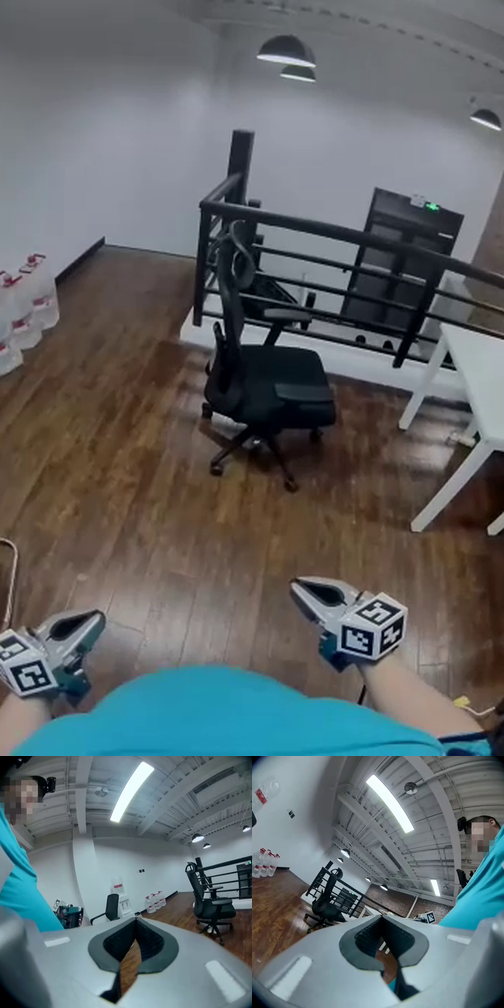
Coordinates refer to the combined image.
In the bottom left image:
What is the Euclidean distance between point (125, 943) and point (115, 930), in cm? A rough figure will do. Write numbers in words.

Three centimetres.

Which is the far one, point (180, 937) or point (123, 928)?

Point (123, 928).

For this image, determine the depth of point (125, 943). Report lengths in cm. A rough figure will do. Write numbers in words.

Eight centimetres.

